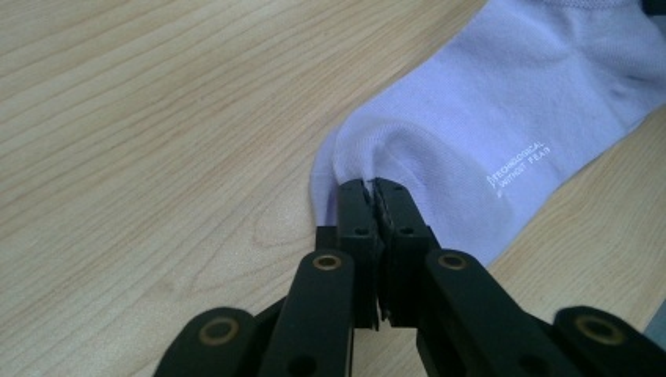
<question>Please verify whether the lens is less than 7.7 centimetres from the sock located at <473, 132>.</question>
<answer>No.</answer>
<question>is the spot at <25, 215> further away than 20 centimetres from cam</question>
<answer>No.</answer>
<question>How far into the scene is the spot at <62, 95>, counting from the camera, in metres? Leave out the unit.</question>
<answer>0.143</answer>
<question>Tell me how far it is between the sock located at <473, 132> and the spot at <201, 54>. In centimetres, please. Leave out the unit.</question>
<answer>12.8</answer>
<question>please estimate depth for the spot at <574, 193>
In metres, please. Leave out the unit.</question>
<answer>0.156</answer>
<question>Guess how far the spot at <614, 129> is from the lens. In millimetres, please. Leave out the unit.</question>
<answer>163</answer>
